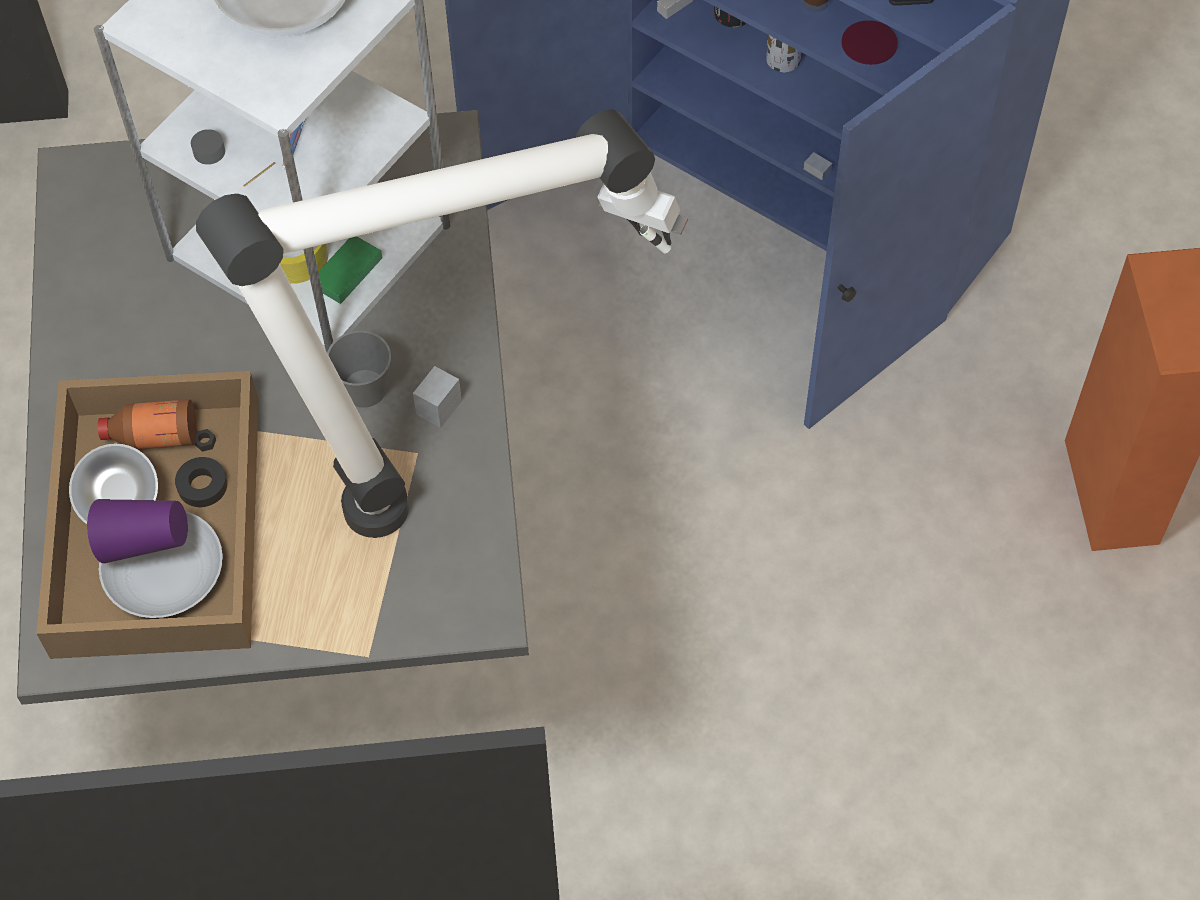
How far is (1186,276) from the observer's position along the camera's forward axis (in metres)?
3.447

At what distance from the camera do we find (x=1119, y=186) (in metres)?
4.277

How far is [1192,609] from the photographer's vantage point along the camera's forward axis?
12.484 ft

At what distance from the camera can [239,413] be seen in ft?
9.821

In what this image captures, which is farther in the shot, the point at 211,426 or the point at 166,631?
the point at 211,426

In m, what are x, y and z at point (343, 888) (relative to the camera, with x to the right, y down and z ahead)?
(-0.317, 0.542, 2.677)

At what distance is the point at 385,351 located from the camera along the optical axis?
296.7 centimetres

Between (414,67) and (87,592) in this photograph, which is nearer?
(87,592)

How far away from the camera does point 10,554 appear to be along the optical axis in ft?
12.763

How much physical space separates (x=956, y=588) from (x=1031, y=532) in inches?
7.16

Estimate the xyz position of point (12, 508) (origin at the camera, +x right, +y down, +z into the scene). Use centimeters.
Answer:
(-106.8, 10.6, 393.8)

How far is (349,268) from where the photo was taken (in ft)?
10.092

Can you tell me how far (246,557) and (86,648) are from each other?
0.768ft

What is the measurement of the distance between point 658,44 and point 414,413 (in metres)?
1.462

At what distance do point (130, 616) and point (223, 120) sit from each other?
680 mm

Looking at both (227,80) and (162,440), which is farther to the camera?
(162,440)

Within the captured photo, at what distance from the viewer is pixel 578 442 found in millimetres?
3994
